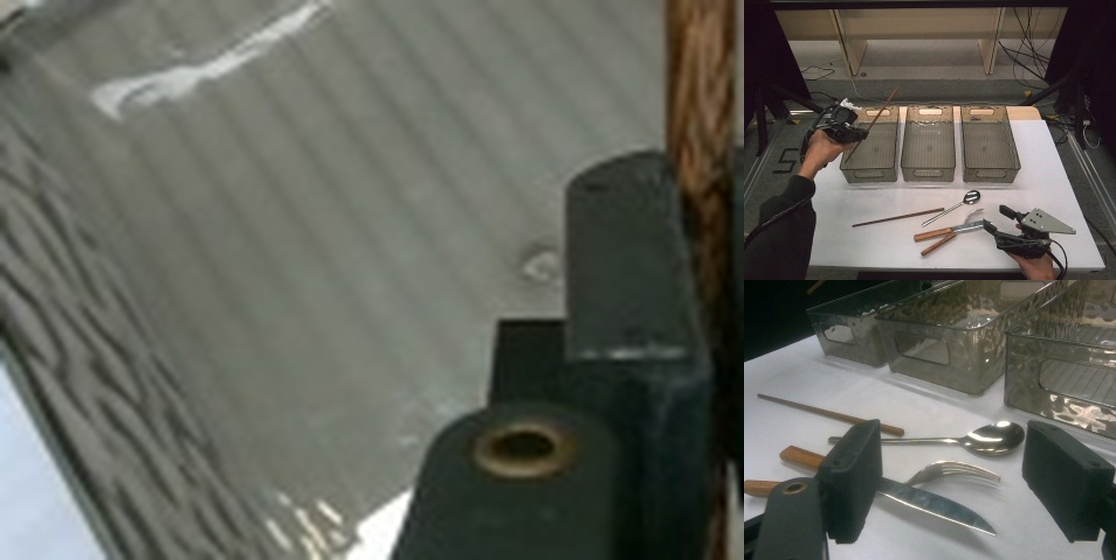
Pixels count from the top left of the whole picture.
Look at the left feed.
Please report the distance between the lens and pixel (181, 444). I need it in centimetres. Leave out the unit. 24.4
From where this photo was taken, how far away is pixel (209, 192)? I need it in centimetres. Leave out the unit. 27.9
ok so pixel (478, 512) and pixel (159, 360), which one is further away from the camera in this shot pixel (159, 360)
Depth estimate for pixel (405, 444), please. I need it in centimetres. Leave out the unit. 24.9
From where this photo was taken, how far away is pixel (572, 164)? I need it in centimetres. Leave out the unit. 25.6
